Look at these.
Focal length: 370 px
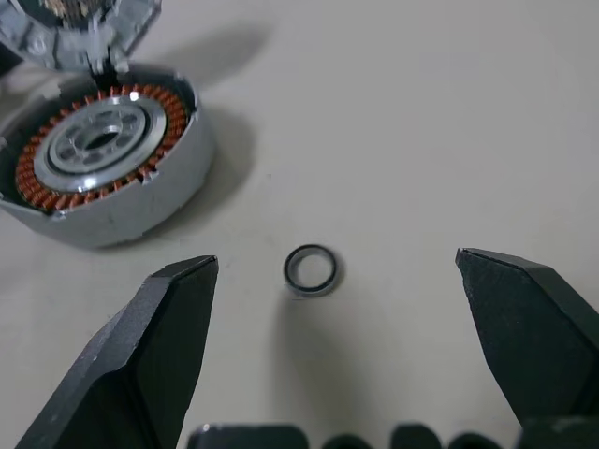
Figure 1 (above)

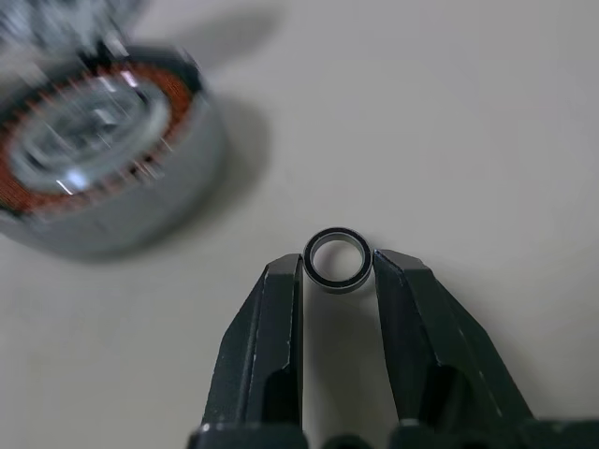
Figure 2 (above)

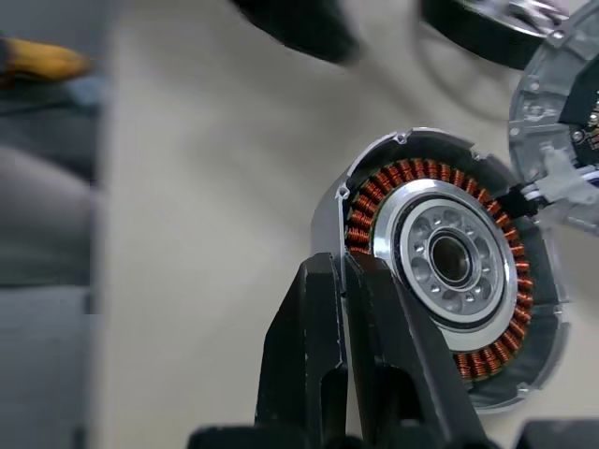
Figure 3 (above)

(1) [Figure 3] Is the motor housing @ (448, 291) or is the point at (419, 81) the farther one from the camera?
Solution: It would be the point at (419, 81).
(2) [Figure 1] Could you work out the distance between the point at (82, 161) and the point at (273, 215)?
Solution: Close to 8.4cm.
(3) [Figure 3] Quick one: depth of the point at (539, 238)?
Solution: Its depth is about 13.1cm.
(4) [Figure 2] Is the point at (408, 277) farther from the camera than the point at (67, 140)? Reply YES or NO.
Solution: NO
